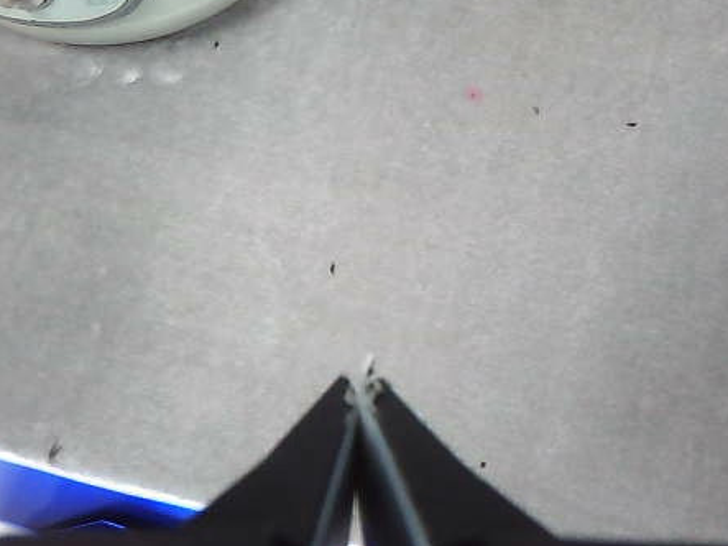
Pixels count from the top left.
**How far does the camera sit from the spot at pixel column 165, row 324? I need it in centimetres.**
approx. 38.3 cm

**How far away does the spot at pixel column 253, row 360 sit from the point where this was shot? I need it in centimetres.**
approx. 37.4 cm

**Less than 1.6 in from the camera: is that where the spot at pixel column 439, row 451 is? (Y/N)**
N

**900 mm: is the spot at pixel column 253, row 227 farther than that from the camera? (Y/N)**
N

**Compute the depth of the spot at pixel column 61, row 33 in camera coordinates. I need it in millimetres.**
approx. 413 mm

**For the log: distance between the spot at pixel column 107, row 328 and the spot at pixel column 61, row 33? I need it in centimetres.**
approx. 16.9 cm

